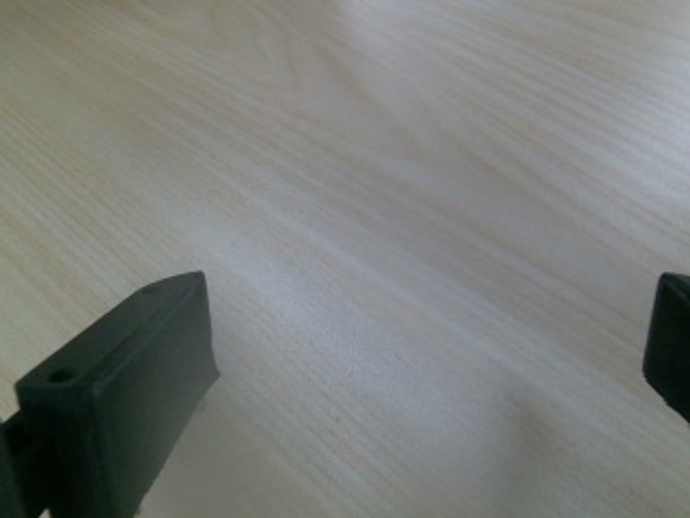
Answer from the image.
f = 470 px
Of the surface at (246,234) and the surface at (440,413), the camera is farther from the surface at (246,234).
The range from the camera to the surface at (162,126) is 17.4 cm.
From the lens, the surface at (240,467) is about 12.3 cm away.
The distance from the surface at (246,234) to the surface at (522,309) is 9.0 cm.
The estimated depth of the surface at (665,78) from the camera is 18.3 cm.
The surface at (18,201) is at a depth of 16.1 cm.
